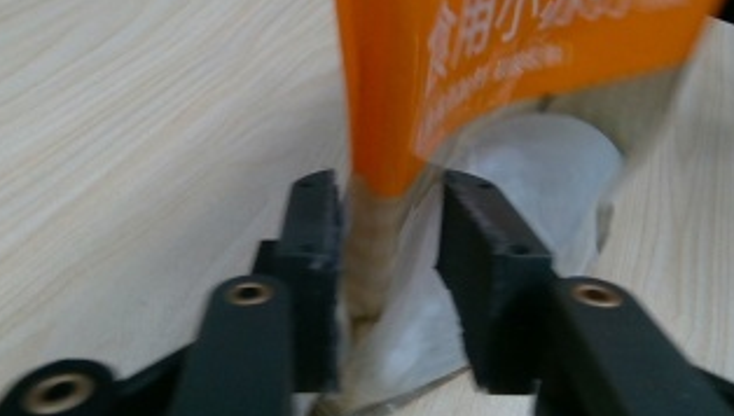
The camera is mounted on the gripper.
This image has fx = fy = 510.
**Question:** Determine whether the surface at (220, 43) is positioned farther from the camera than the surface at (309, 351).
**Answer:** Yes

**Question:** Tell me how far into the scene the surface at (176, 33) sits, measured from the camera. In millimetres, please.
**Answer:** 258 millimetres

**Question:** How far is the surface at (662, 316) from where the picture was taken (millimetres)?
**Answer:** 203 millimetres

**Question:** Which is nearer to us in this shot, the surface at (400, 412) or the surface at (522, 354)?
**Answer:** The surface at (522, 354)

